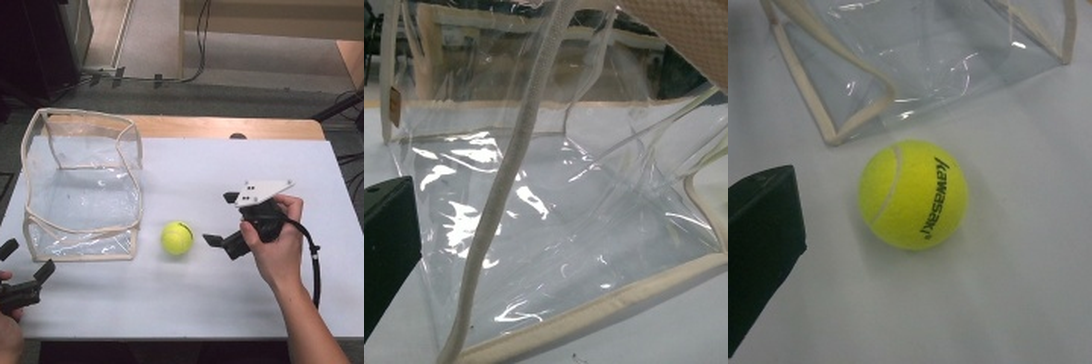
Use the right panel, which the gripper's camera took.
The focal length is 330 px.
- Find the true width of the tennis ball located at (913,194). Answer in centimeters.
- The width of the tennis ball located at (913,194) is 6.2 centimeters.
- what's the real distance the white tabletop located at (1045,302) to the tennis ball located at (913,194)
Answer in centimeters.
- Measured point to point, the white tabletop located at (1045,302) and the tennis ball located at (913,194) are 10.5 centimeters apart.
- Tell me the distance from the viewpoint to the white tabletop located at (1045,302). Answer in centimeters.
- The distance between the camera and the white tabletop located at (1045,302) comes out to 19.9 centimeters.
